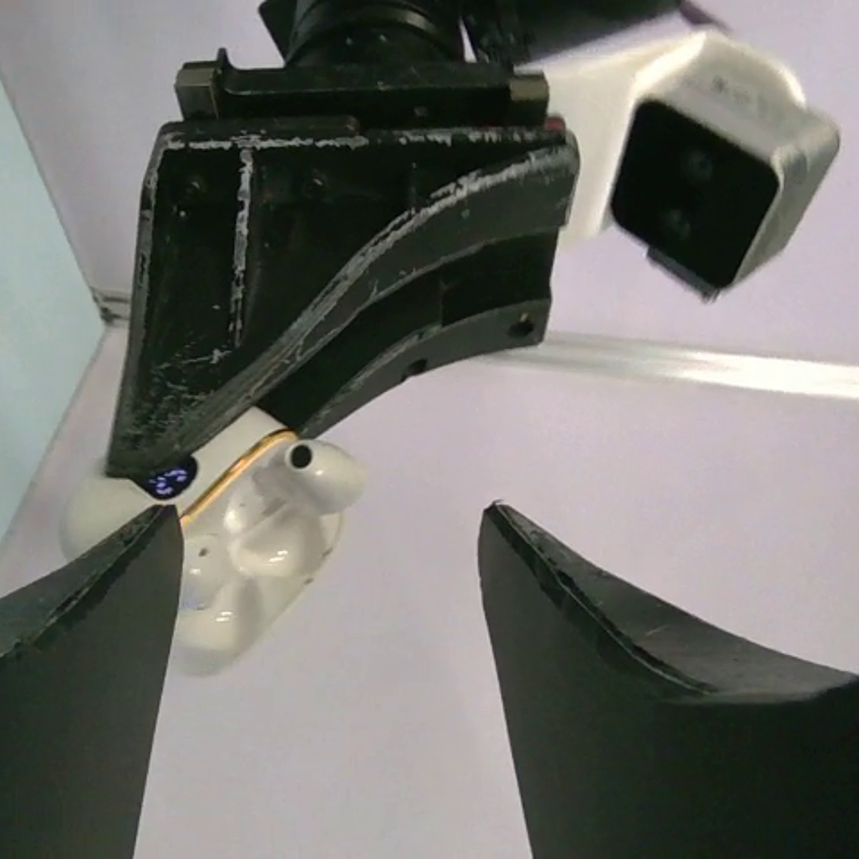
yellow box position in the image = yellow box not found
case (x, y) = (233, 559)
